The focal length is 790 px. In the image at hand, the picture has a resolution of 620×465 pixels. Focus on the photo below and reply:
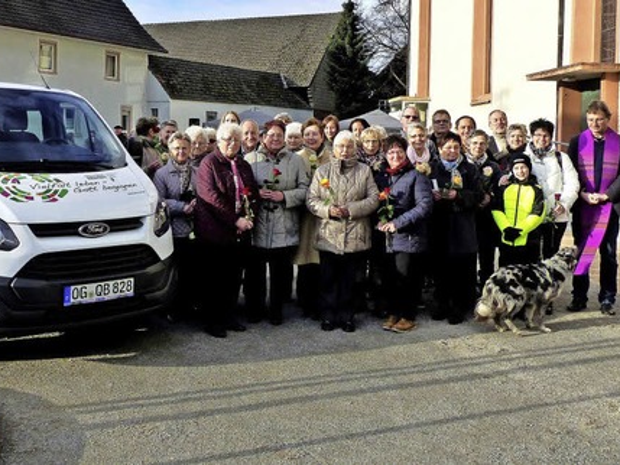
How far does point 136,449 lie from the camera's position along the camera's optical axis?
422cm

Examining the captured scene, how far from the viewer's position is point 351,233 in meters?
6.89

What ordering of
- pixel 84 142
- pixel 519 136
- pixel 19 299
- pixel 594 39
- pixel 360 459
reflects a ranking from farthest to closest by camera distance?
pixel 594 39 > pixel 519 136 > pixel 84 142 > pixel 19 299 > pixel 360 459

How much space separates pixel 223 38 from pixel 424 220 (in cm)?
5733

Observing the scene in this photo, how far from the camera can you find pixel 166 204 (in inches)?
253

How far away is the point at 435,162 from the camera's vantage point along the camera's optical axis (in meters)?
7.29

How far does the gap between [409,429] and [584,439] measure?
3.23 ft

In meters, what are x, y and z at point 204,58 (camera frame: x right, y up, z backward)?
(-8.26, 13.64, -61.60)

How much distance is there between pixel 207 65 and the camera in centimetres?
4261

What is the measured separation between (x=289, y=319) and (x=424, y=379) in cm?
199

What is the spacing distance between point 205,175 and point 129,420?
2.48 m

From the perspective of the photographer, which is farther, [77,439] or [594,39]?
[594,39]

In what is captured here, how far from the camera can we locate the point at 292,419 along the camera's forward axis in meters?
4.77

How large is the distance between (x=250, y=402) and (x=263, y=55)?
178ft

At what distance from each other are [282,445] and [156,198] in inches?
97.7

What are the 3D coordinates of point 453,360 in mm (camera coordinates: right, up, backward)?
(1107, -992, -6227)

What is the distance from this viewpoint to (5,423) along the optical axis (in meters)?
4.50

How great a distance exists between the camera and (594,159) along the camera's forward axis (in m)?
7.73

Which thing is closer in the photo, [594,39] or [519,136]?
[519,136]

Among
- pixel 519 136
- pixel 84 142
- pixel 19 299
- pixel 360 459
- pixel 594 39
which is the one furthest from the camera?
pixel 594 39

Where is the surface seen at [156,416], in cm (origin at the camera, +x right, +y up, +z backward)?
(-92, -111, -473)

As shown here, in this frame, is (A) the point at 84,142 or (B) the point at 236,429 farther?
(A) the point at 84,142

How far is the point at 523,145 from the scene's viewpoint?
7.95 m
